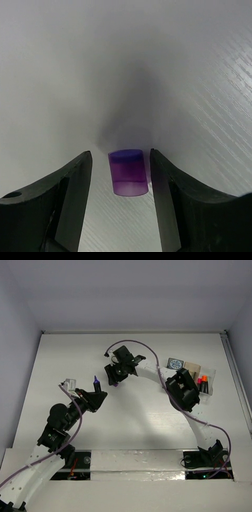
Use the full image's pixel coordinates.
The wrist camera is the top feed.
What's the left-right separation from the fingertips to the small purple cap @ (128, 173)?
For the small purple cap @ (128, 173): 0.5 cm right.
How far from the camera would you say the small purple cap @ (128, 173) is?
Roughly 14.1 cm from the viewpoint.
